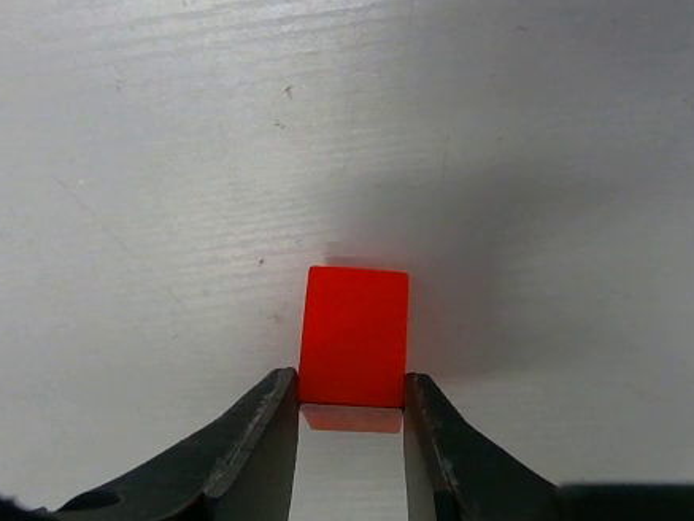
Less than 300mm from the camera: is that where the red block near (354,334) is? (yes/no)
yes
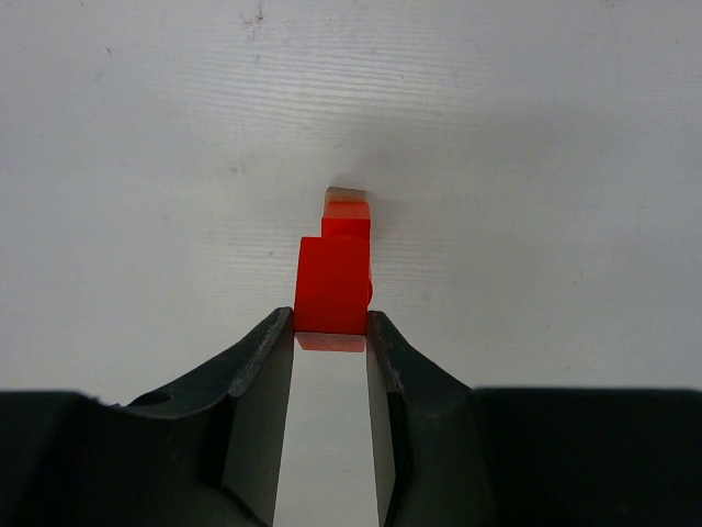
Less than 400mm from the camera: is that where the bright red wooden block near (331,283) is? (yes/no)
yes
